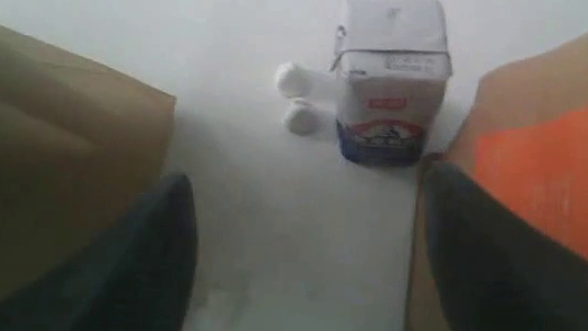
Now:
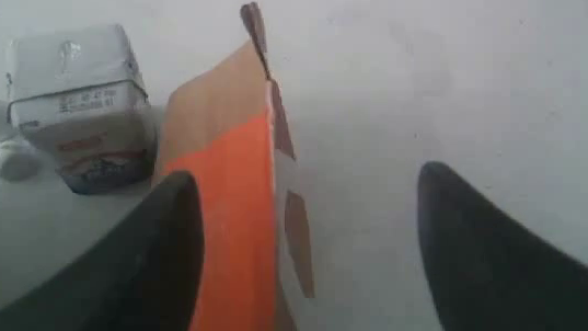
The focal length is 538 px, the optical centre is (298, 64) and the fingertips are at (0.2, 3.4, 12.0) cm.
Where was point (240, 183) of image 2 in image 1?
out of view
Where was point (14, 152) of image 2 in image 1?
[303, 108]
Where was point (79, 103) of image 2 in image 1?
[401, 64]
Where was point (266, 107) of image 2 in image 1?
out of view
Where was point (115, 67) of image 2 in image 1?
[435, 39]
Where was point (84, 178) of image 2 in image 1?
[368, 142]
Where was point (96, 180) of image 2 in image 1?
[375, 148]
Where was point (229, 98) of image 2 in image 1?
[573, 79]
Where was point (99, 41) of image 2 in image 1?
[422, 12]
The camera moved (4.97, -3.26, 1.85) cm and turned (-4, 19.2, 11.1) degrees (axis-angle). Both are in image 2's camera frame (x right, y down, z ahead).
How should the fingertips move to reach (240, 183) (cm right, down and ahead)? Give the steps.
In image 1: out of view, so can't triangulate
Depth by eye: about 16.0 cm
Right of the camera = (x - centre x) * depth / focal length = (240 - 298) * 16.0 / 538 = -1.7 cm
Down from the camera = (y - centre y) * depth / focal length = (183 - 64) * 16.0 / 538 = 3.5 cm
Offset = (right, down, depth) - fingertips = (-1.7, 3.5, 16.0) - (0.2, 3.4, 12.0) = (-1.9, 0.1, 4.0) cm
If I closed now, would that point be between the fingertips? no
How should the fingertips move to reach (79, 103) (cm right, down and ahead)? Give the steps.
In image 1: (401, 64)
Lens distortion: small
With the camera's turn undone = (401, 64) rotated by (4, -19.2, -11.1) degrees = (214, 24)
Parallax in x = 214 - 79 = 135 px
Pixels from centre = 214 - 298 = -84 px
Depth = (focal length * move right - pixels from centre * move ahead) / parallax = (538 * 4.97 - (-84) * 1.85) / 135 = (2673.86 - (-155.4)) / 135 = 2829.26 / 135 = 21.0 cm
Right of the camera = (x - centre x) * depth / focal length = (79 - 298) * 21.0 / 538 = -8.5 cm
Down from the camera = (y - centre y) * depth / focal length = (103 - 64) * 21.0 / 538 = 1.5 cm
Offset = (right, down, depth) - fingertips = (-8.5, 1.5, 21.0) - (0.2, 3.4, 12.0) = (-8.7, -1.9, 9.0) cm
If I closed now, would that point be between the fingertips? no
